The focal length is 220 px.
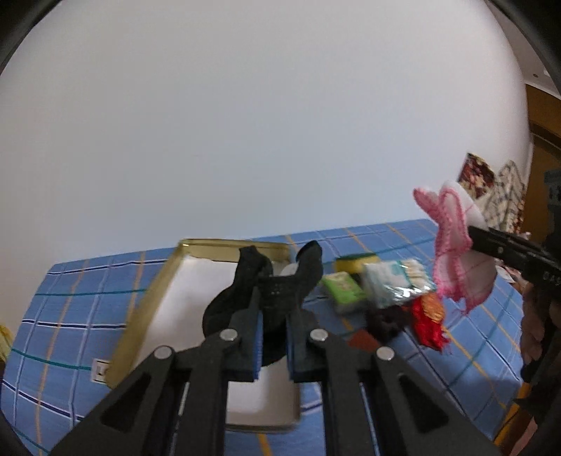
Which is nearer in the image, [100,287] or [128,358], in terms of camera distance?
[128,358]

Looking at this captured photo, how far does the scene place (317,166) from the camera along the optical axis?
431 mm

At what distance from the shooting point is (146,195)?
34.6 centimetres

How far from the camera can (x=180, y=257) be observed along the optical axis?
13.55 inches

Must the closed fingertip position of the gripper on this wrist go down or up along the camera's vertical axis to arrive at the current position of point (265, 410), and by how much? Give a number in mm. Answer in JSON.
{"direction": "down", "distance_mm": 135}

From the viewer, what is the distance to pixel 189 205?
386mm

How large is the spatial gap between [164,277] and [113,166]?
230mm

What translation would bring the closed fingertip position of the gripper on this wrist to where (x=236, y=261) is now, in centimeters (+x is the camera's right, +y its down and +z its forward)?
(-6.8, 0.4, 24.7)

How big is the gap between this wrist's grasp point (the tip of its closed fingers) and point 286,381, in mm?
135

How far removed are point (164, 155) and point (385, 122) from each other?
1.618 ft

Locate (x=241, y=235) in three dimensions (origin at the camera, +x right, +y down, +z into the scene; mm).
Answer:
(-72, -8, 453)

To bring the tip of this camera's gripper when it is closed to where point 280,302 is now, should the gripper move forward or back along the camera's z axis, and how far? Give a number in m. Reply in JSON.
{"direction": "back", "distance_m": 0.029}

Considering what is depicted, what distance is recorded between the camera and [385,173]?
499 mm

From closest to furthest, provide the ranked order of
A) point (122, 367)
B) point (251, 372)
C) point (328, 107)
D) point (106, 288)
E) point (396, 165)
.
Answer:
point (251, 372), point (122, 367), point (106, 288), point (328, 107), point (396, 165)

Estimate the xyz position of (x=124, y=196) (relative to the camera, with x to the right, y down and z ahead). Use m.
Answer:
(-0.286, -0.081, 0.329)

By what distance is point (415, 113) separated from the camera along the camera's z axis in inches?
16.85

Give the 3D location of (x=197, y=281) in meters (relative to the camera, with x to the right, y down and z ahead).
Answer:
(-0.125, 0.068, 0.326)

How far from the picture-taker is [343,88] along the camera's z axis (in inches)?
13.88

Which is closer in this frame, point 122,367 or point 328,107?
point 122,367

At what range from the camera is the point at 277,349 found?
0.325 feet

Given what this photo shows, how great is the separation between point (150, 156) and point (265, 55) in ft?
0.906

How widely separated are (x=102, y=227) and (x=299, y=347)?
0.452 meters

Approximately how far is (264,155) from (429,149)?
0.542m

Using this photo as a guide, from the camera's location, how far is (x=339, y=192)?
481 millimetres

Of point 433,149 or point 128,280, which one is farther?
point 433,149

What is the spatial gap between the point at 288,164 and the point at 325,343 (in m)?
0.389

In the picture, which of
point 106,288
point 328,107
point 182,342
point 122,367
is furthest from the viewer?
point 328,107
